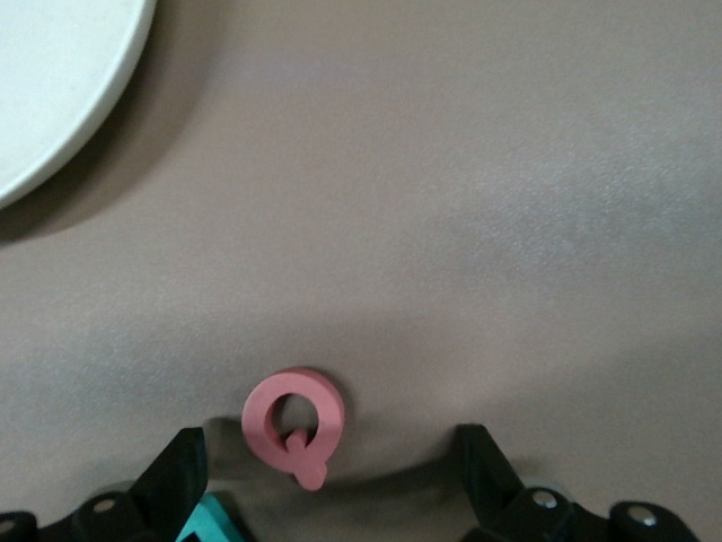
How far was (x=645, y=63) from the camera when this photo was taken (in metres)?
0.145

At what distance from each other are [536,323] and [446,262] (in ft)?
0.118

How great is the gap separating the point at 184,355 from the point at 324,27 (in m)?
0.126

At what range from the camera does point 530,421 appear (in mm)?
143

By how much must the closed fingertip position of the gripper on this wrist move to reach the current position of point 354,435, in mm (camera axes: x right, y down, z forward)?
(8, -5, -16)

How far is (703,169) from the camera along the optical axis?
14.2 cm

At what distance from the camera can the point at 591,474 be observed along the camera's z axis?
5.55 inches

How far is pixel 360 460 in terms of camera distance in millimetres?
147

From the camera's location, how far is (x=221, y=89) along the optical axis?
0.156m

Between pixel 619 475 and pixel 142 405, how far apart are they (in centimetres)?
16.3

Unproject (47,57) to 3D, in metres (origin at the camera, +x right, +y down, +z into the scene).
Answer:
(-0.114, -0.078, 0.157)

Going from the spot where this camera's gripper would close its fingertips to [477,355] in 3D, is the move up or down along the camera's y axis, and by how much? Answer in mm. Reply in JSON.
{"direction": "up", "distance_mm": 32}

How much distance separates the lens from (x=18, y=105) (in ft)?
0.516

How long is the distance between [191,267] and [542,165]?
0.126 meters

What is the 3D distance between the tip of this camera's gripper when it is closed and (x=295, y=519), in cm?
3.2

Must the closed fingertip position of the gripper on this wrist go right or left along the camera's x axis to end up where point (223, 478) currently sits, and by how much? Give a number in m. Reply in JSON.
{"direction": "left", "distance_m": 0.038}

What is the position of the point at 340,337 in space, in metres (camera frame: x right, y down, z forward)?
(-0.008, 0.022, 0.149)

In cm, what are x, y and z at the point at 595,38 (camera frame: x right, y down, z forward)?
(7.9, -7.9, 14.7)

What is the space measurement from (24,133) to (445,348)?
0.550 feet

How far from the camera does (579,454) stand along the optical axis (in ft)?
0.464

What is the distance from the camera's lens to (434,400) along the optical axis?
146mm

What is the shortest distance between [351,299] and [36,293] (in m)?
0.116
